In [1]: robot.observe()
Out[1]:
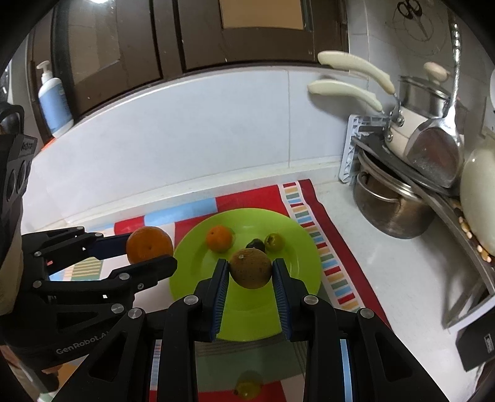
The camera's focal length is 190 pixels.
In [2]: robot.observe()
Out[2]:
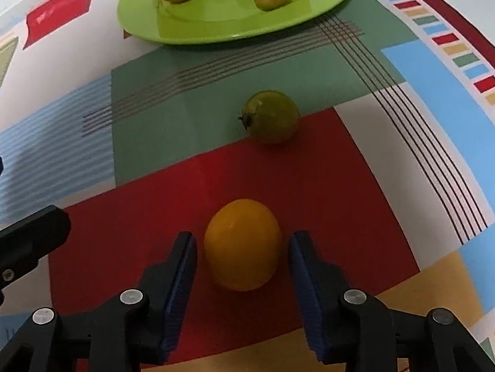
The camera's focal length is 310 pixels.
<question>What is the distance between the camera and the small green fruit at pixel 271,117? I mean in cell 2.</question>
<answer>144 mm</answer>
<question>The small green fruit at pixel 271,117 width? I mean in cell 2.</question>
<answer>28 mm</answer>
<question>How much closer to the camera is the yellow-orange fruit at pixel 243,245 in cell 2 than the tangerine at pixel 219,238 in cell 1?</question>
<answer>172 mm</answer>
